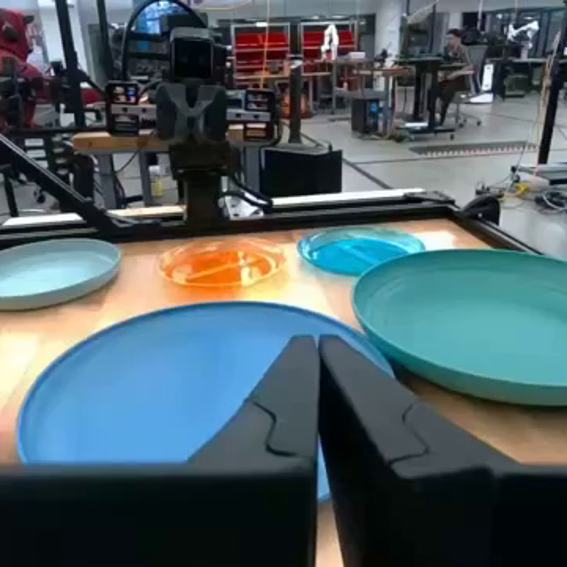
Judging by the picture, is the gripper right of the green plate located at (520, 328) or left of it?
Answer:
left
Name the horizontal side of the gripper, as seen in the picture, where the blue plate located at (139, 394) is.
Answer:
left
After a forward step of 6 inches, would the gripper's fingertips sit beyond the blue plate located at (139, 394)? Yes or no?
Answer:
no
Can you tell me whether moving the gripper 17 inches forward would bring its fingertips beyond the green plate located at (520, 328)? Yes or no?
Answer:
yes
